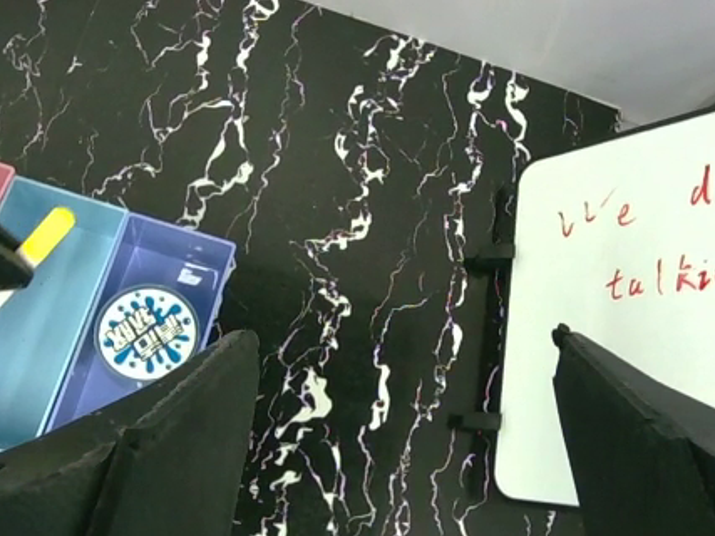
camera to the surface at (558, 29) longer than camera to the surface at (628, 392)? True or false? True
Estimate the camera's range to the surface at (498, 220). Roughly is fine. 60 cm
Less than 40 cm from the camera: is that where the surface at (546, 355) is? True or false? False
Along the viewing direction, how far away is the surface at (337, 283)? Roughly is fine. 55 cm
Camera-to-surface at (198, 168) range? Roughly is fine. 55 cm
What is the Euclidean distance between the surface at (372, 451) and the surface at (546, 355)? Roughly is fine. 16 cm
